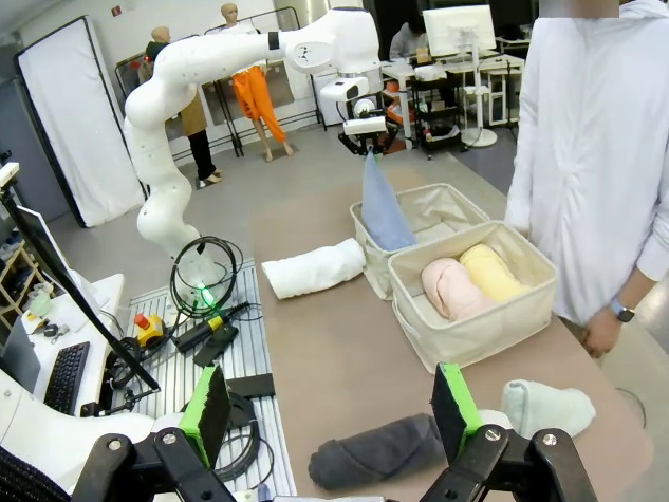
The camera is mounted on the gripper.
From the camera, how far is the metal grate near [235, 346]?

101.6 centimetres

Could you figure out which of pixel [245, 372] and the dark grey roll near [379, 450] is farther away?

pixel [245, 372]

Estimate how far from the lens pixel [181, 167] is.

414.1 centimetres

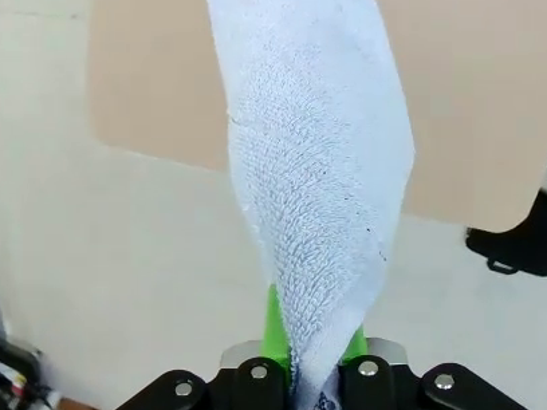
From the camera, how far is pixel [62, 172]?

170.7 centimetres

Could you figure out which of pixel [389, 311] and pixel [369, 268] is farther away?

pixel [389, 311]

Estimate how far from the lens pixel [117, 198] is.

171.4 centimetres

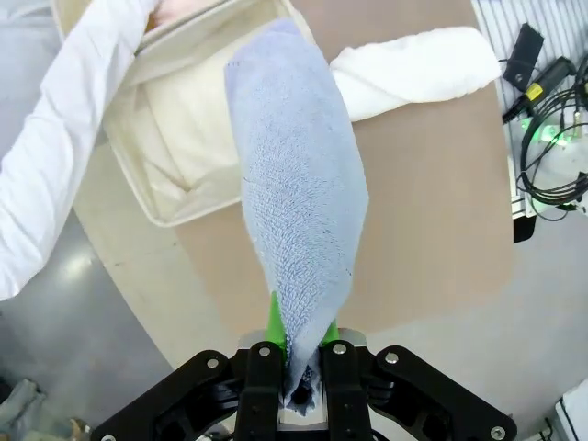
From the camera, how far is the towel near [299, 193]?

14.0 centimetres

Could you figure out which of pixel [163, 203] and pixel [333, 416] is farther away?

pixel [163, 203]

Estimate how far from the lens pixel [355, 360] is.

10.6 centimetres

